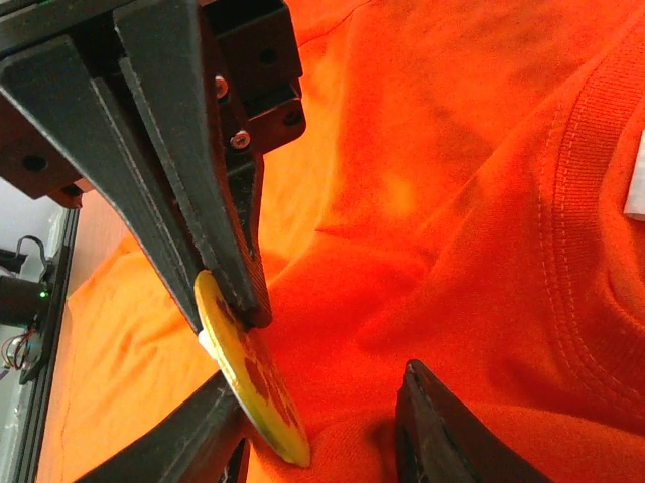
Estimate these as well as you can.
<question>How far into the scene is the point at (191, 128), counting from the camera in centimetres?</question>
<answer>8.9 cm or so.</answer>
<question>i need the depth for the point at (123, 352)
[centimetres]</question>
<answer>About 32.2 cm.</answer>
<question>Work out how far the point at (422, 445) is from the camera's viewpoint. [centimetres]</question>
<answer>Looks like 7.4 cm.</answer>
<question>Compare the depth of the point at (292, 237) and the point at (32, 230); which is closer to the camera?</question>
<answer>Closer: the point at (292, 237)</answer>
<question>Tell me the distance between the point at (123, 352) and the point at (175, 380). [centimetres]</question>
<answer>Looks like 9.8 cm.</answer>
